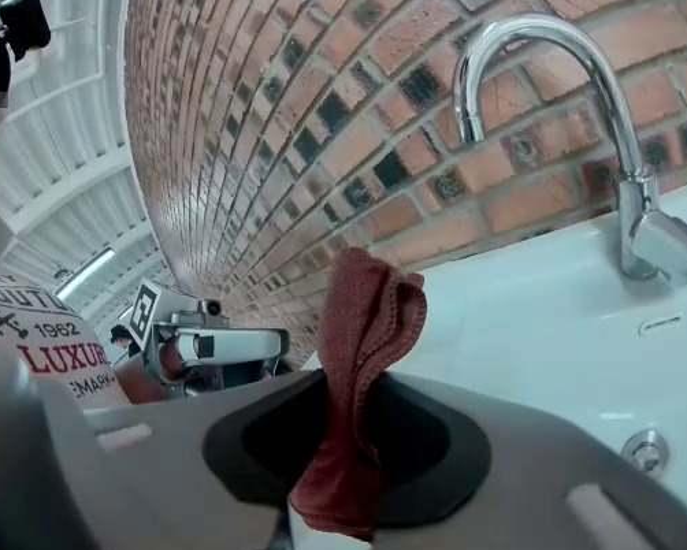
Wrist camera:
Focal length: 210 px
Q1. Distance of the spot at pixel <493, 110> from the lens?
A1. 15.5 centimeters

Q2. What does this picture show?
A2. A gripper holds a dark red cloth beside a white sink with a chrome tap, in front of a brick wall, with a person and another device off to the left.

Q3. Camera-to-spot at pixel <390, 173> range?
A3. 27.3 centimeters

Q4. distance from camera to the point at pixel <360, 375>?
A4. 9.6 centimeters

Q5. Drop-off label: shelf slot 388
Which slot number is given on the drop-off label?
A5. Slot 388

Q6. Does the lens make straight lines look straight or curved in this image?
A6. Curved, with strong wide-angle distortion

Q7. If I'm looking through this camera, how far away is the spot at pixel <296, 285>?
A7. 65.4 centimeters

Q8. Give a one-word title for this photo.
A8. Cleaning

